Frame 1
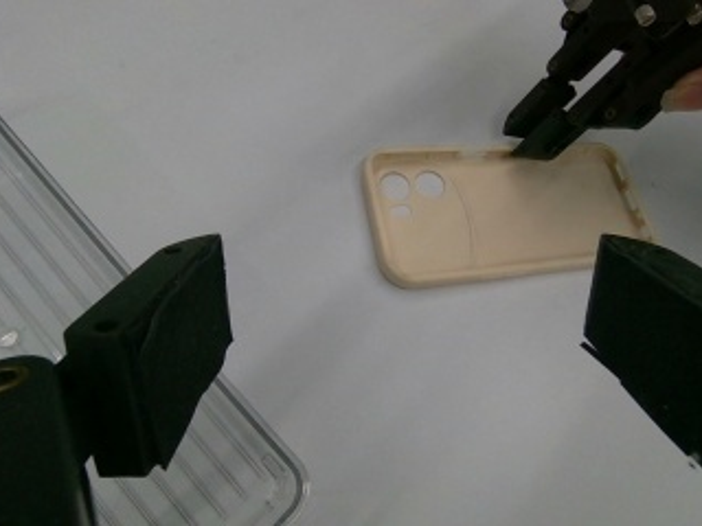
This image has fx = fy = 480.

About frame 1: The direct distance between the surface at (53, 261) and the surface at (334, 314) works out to 0.128 meters.
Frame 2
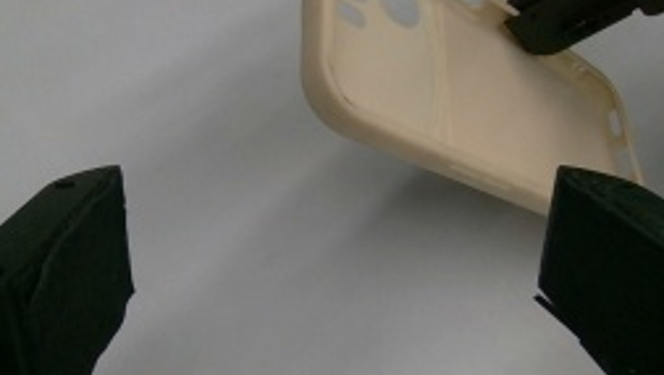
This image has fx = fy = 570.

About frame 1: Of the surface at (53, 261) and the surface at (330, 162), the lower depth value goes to the surface at (53, 261).
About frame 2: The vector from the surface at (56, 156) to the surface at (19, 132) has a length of 0.018 meters.
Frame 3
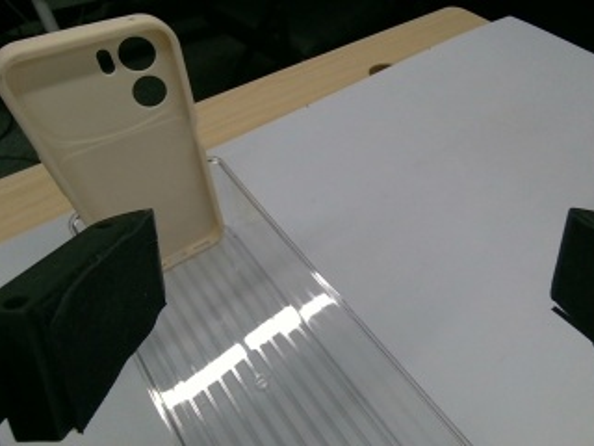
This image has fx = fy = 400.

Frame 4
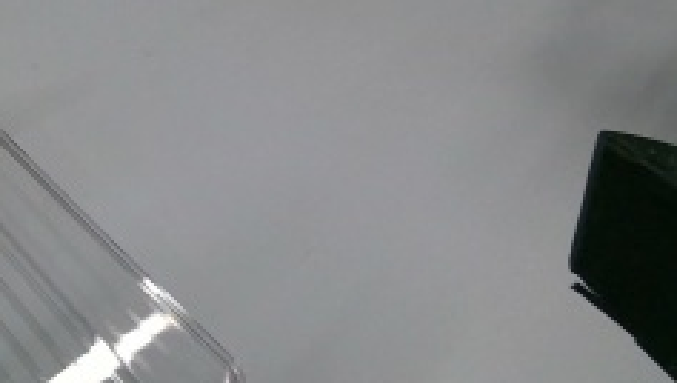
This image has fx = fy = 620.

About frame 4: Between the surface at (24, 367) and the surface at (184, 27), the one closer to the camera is the surface at (24, 367).
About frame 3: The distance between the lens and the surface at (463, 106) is 0.438 meters.
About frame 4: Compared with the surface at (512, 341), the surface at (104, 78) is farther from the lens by 0.051 meters.
